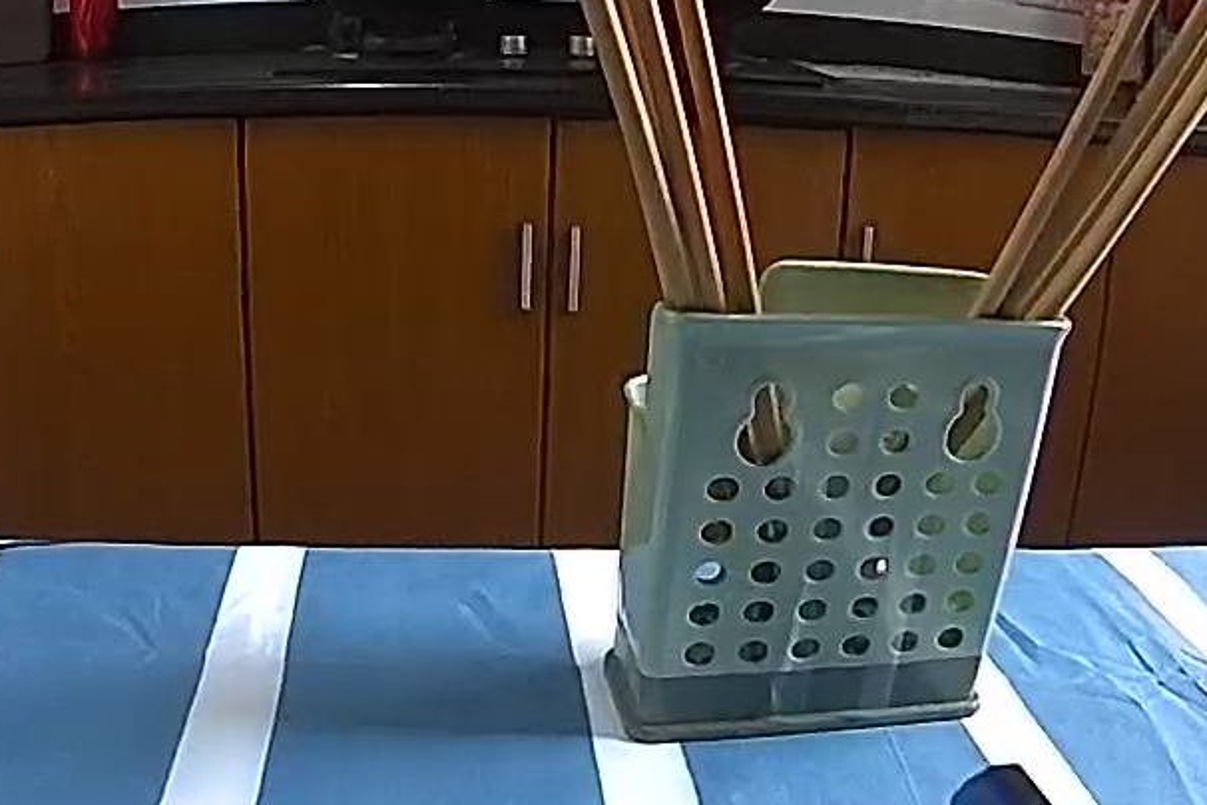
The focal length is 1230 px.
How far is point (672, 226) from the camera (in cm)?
31.2
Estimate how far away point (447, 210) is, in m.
1.458
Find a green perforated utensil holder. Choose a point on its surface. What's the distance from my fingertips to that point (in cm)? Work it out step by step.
Where the fingertips would meet: at (442, 767), depth ≈ 13.1 cm
Green perforated utensil holder: at (819, 580), depth ≈ 36.7 cm
Ahead = object depth - fingertip depth = 36.7 - 13.1 = 23.6 cm
Right of the fingertips ≈ 11.7 cm
Down from the fingertips ≈ 0.7 cm
Straight-line distance = √(ahead² + right² + down²) = √(23.6² + 11.7² + 0.7²) = 26.4 cm
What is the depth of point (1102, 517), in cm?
161.9
